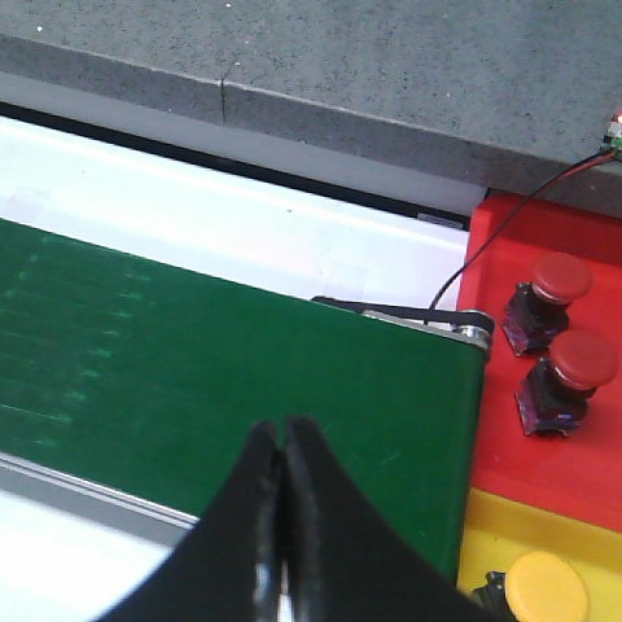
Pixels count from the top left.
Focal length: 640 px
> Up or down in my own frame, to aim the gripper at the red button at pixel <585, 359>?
Down.
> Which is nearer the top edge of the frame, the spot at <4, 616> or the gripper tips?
The gripper tips.
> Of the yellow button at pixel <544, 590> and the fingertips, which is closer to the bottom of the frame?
The yellow button at pixel <544, 590>.
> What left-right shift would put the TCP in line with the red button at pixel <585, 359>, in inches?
Right by 6.8 inches.
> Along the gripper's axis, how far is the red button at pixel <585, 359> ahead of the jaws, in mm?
237 millimeters.
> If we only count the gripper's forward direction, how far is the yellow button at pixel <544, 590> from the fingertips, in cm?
13.0 centimeters.
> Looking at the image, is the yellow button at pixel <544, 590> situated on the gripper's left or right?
Right.
